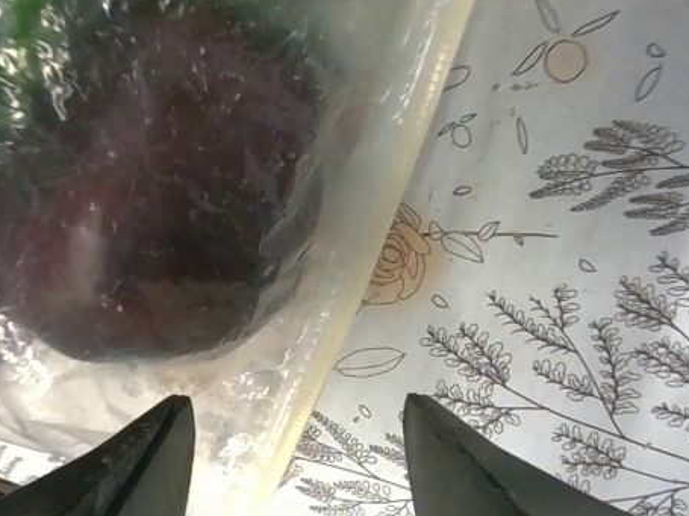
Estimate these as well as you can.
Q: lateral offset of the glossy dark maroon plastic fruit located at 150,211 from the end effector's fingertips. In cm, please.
Left by 3.1 centimeters
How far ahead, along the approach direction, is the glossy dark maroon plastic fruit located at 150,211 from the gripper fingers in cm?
About 2.6 centimeters
